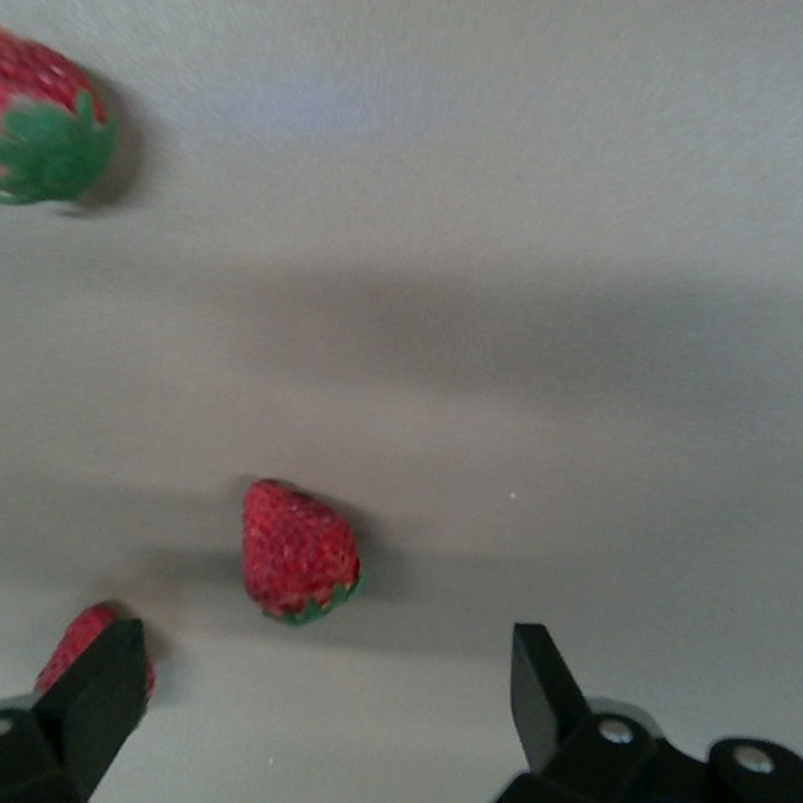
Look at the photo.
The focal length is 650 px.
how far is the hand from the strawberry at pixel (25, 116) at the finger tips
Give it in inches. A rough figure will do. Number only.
5
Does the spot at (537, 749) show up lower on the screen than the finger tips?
yes
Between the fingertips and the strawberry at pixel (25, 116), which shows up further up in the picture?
the strawberry at pixel (25, 116)
